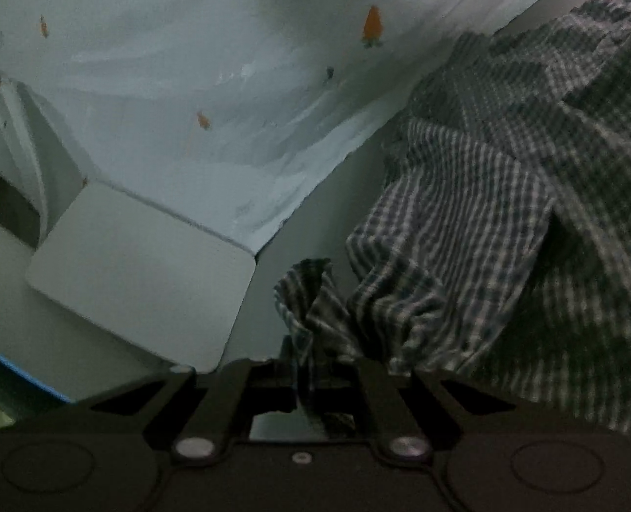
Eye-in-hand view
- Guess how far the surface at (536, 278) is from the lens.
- about 21.1 centimeters
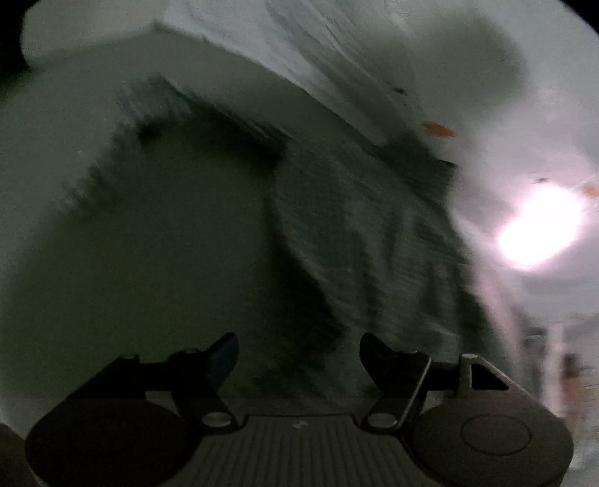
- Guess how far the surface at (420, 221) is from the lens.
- about 41.6 centimeters
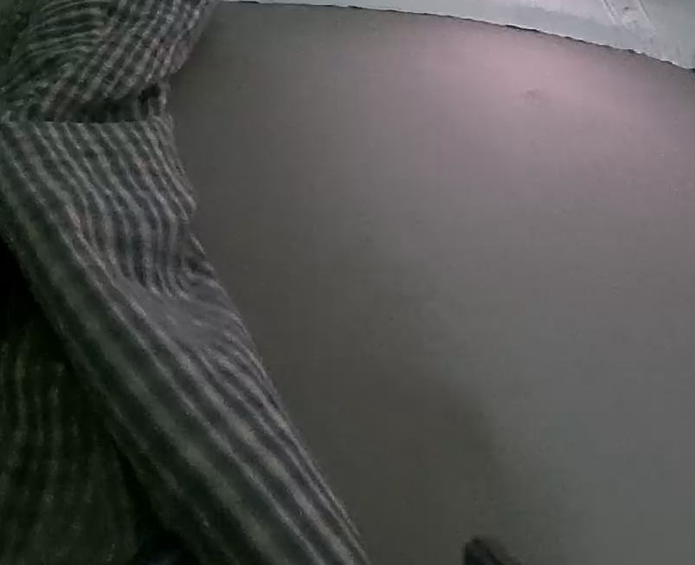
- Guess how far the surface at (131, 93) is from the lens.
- about 32.4 centimeters
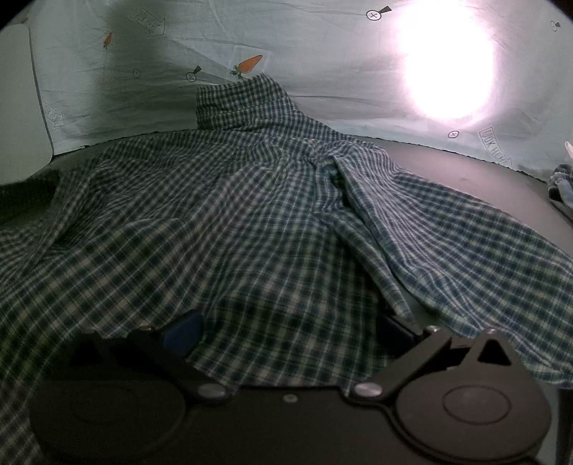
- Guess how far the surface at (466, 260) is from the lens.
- about 18.4 centimeters
